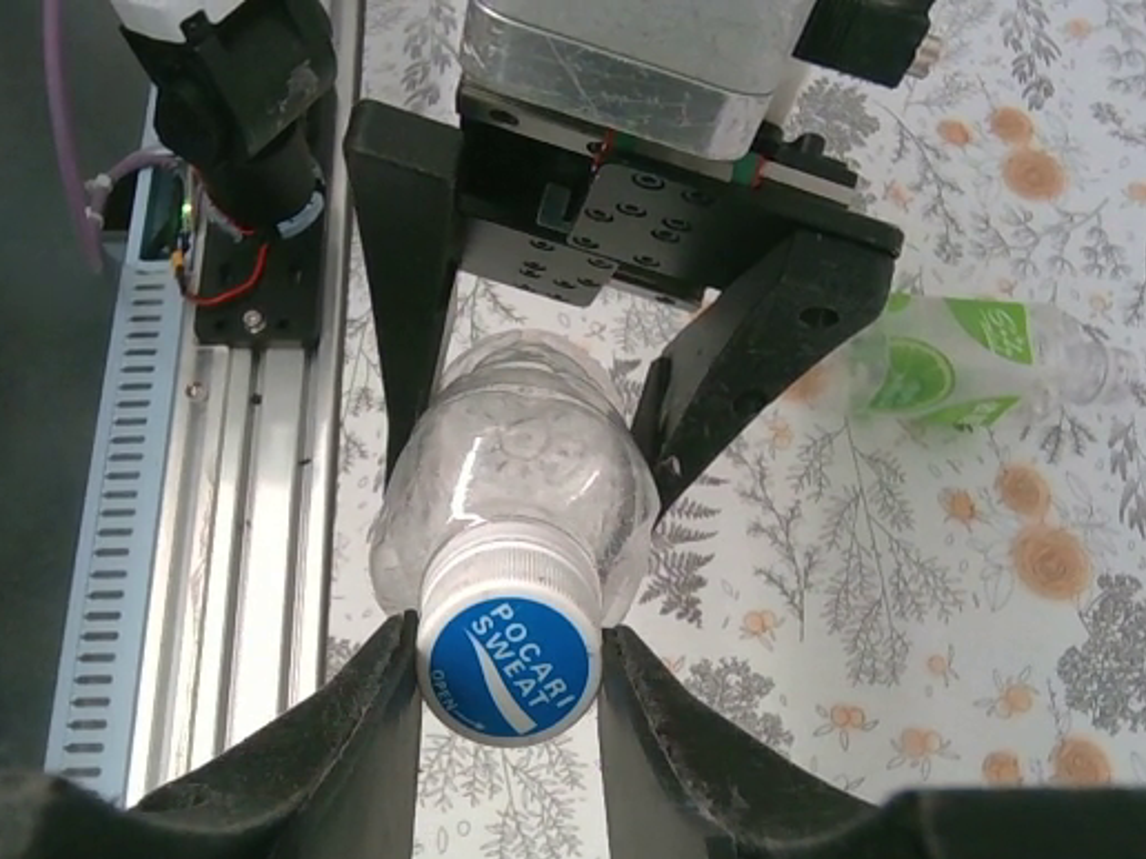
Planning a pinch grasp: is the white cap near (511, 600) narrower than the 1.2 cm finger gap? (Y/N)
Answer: N.
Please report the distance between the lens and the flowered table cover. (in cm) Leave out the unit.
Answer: 45.0
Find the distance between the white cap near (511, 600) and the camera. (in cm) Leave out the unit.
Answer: 13.1
